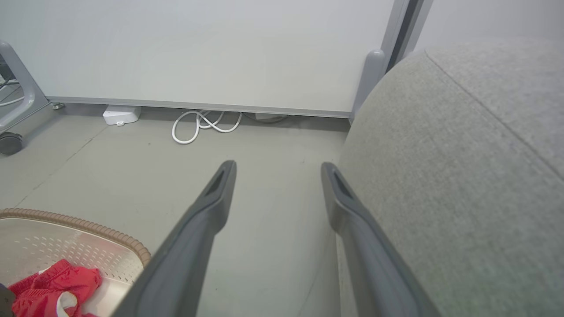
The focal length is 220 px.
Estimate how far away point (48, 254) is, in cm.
30.4
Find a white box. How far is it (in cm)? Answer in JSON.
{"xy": [121, 116], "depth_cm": 65.5}
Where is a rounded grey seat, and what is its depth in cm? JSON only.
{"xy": [462, 176], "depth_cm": 10.6}
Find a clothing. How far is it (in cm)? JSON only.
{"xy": [48, 286], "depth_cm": 27.3}
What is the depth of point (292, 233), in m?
0.42
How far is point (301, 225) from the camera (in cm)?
43.2
